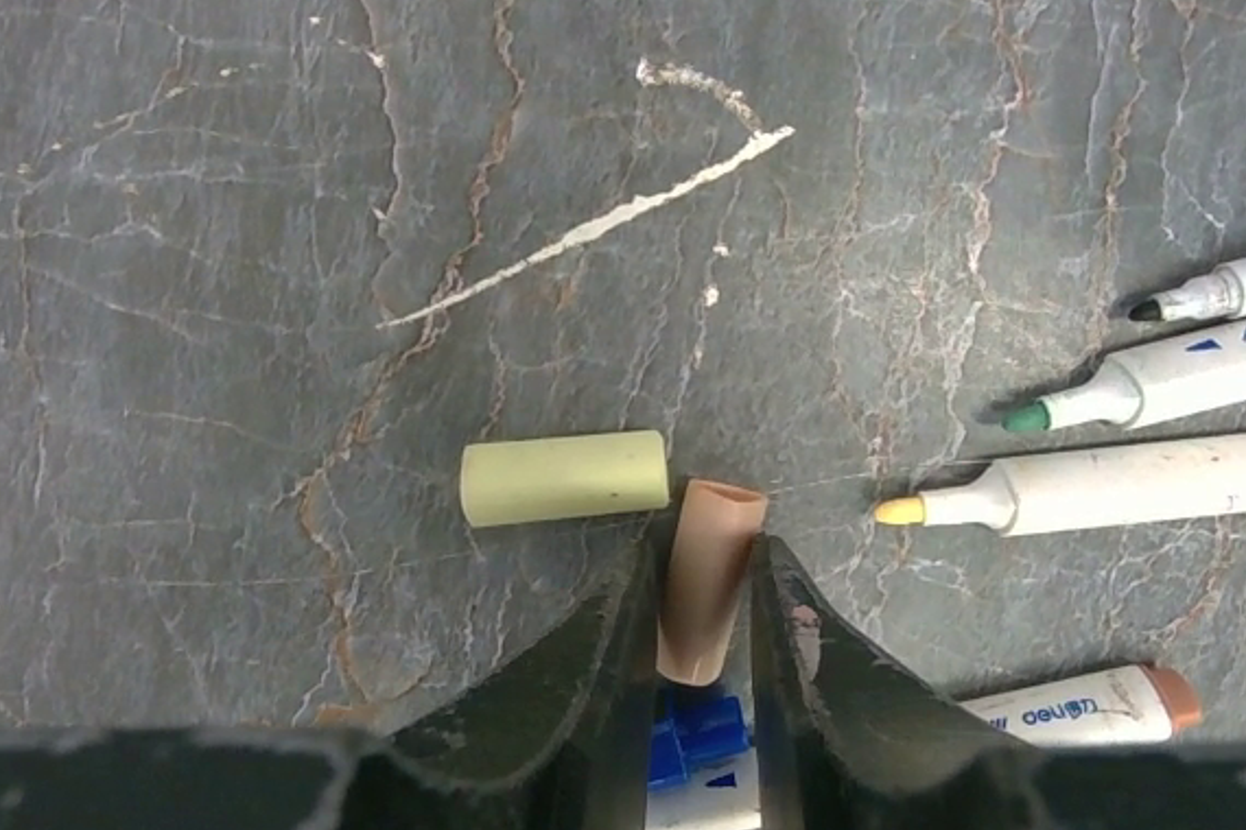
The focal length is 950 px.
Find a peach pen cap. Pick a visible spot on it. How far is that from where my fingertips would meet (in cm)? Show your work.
Where the fingertips would meet: at (702, 551), depth ≈ 14.9 cm
Peach pen cap: at (722, 507), depth ≈ 14.3 cm
Forward = object depth - fingertip depth = 14.3 - 14.9 = -0.6 cm
Right of the fingertips ≈ 0.3 cm
Down from the fingertips ≈ -0.7 cm
Straight-line distance = √(forward² + right² + down²) = √((-0.6)² + 0.3² + (-0.7)²) = 1.0 cm
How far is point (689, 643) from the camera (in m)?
0.15
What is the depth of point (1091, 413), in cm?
14.8
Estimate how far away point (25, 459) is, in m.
0.14
